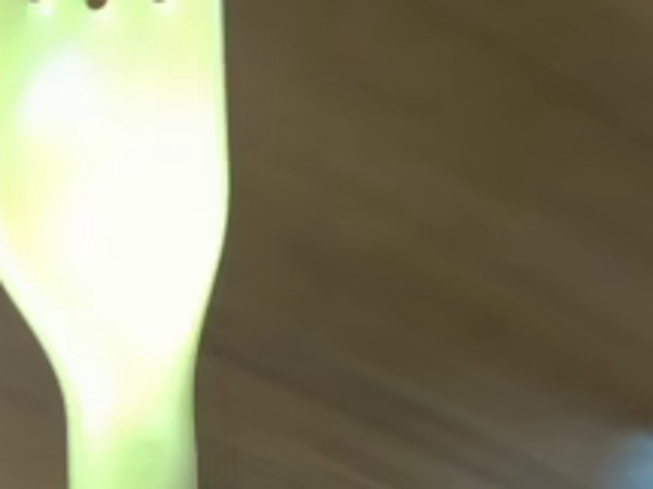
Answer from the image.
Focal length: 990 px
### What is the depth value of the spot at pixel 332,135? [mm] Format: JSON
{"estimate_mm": 327}

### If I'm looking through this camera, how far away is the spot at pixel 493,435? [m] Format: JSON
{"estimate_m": 0.325}

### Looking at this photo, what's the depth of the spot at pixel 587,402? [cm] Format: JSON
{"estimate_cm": 34.4}

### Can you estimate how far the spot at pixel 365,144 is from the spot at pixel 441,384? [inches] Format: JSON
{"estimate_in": 3.2}

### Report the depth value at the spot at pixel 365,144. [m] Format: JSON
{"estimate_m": 0.331}

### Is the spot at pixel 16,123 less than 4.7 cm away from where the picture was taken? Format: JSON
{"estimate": false}

